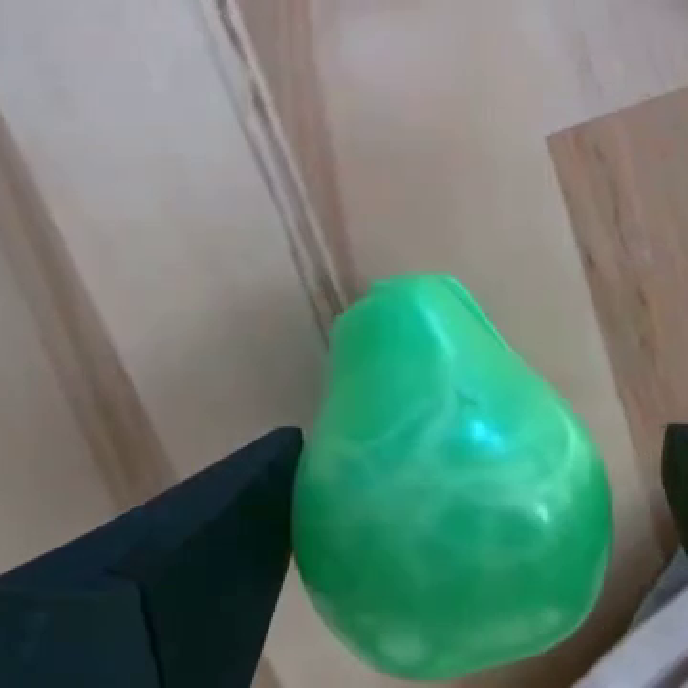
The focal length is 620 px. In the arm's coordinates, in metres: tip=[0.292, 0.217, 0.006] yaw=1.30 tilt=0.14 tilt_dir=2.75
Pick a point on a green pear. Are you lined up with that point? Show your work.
Green pear: pixel (450, 499)
Going straight down, the gripper lands at: (486, 452)
Error right in the image ≈ -0.009 m
Error up in the image ≈ 0.005 m (measured in the arm's xy plane; from this camera angle, the point appears below the landing spot)
Image right, in the arm's axes = (cos(yaw), sin(yaw)) = (cos(1.30), sin(1.30)) = (0.267, 0.964)
Image up, in the arm's axes = (-sin(yaw), cos(yaw)) = (-0.964, 0.267)
Move = error right × image right + error up × image up = -0.009 × (0.267, 0.964) + 0.005 × (-0.964, 0.267) = (-0.007, -0.007) m
Goal = tip + move = (0.292, 0.217) + (-0.007, -0.007) = (0.285, 0.210) m
Distance to move = √((-0.007)² + (-0.007)²) = 0.010 m
Lined up (within 0.02 m)? 0.010 < 0.02, so yes
